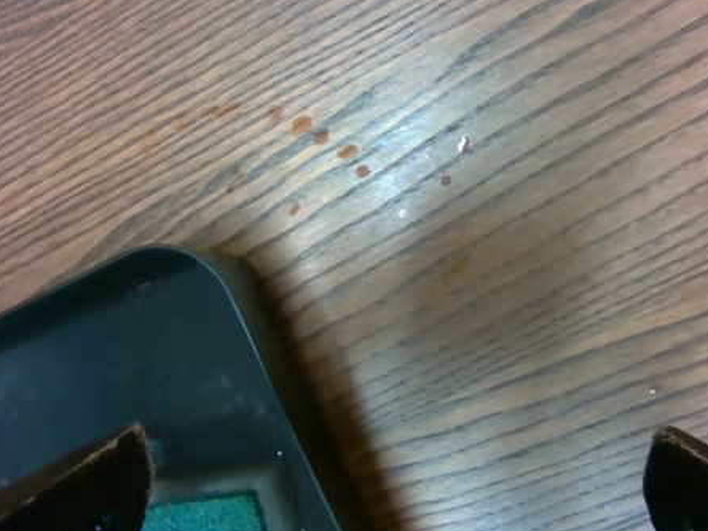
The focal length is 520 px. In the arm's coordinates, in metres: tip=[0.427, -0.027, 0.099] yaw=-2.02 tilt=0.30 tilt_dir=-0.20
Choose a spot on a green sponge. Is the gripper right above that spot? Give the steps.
Green sponge: at (214, 527)
Spot straight below the gripper: (418, 318)
Error right in the picture ≈ -0.071 m
Error up in the picture ≈ -0.071 m
Picture right, in the arm's axes = (cos(yaw), sin(yaw)) = (cos(-2.02), sin(-2.02)) = (-0.434, -0.901)
Picture up, in the arm's axes = (-sin(yaw), cos(yaw)) = (0.901, -0.434)
Move = error right * picture right + error up * picture up = -0.071 * (-0.434, -0.901) + (-0.071) * (0.901, -0.434) = (-0.033, 0.095) m
Goal = tip + move = (0.427, -0.027) + (-0.033, 0.095) = (0.394, 0.068) m
Distance to move = sqrt((-0.033)^2 + 0.095^2) = 0.101 m
Lined up (within 0.02 m)? 0.101 >= 0.02, so no
